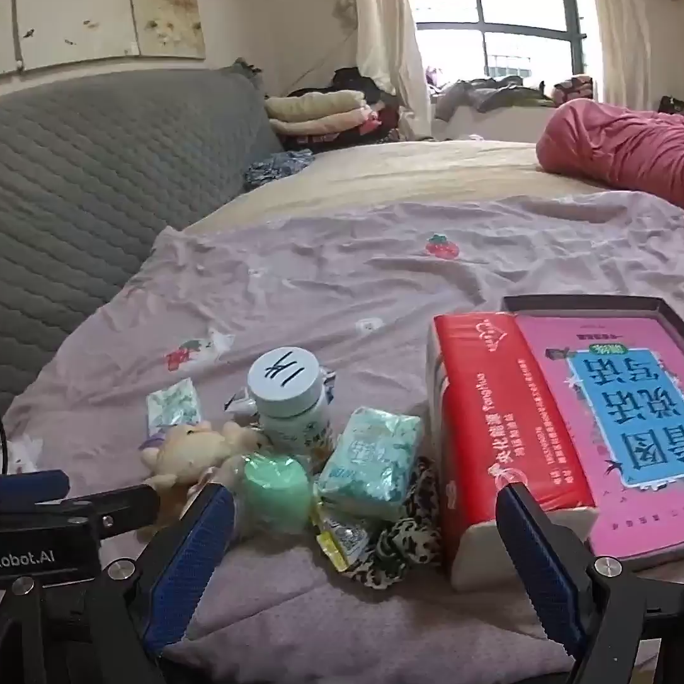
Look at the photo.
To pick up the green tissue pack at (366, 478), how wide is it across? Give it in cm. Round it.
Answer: 5
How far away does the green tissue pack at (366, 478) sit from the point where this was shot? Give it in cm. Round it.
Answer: 23
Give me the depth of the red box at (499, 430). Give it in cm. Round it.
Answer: 20
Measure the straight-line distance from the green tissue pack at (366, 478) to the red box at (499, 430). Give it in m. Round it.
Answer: 0.08
